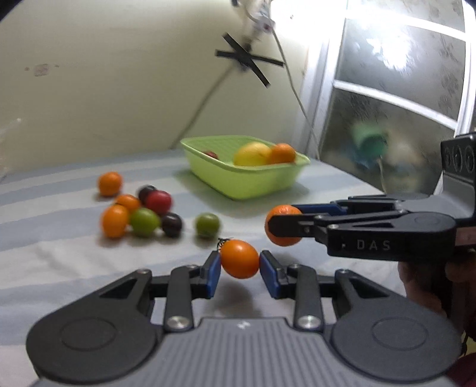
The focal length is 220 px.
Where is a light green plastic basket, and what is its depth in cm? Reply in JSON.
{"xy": [238, 183], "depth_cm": 28.4}
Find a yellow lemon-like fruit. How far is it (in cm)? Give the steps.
Pixel: (255, 153)
Edge pixels: (235, 154), (269, 154)
Span in pixels = 269 − 235 = 34 px
Actual span ≈ 5.4 cm
Distance from the camera = focal length × actual span ÷ span in pixels = 220 × 5.4 ÷ 34 = 34.9 cm
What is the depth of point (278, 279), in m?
0.108
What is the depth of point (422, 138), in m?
0.448
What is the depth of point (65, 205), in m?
0.227
